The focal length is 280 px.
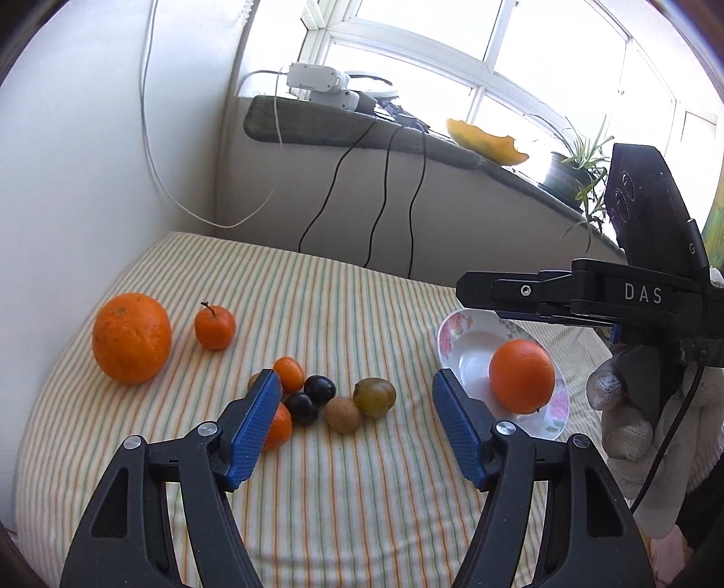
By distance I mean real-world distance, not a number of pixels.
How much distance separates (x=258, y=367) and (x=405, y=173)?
39.1 centimetres

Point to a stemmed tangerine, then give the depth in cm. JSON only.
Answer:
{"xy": [215, 327], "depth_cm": 20.5}

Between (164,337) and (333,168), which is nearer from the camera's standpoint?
(164,337)

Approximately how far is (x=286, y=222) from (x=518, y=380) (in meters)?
0.442

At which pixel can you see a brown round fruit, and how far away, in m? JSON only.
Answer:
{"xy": [342, 414], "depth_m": 0.187}

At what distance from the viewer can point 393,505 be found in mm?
152

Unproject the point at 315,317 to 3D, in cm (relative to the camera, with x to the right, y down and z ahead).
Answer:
(-4.3, 1.7, 28.2)

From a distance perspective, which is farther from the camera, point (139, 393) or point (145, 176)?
point (145, 176)

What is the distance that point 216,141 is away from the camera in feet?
1.268

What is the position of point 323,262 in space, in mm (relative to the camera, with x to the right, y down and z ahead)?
(-44, -50, 356)

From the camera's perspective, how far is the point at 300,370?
8.33 inches

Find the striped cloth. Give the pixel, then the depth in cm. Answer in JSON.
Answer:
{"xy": [344, 308], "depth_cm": 29.9}

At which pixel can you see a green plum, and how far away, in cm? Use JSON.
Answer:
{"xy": [373, 397], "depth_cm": 19.9}

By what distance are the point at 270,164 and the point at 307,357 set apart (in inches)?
14.07

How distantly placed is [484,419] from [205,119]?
1.615 ft

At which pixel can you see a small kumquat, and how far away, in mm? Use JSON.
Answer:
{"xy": [289, 372], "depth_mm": 205}

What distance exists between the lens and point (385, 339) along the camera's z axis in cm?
28.4

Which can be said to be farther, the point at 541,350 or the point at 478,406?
the point at 541,350

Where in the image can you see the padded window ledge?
(353, 129)

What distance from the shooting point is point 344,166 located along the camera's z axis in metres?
0.430

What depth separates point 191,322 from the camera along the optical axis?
0.228m

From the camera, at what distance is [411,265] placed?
1.880 ft

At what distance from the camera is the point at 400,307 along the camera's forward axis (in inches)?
13.06
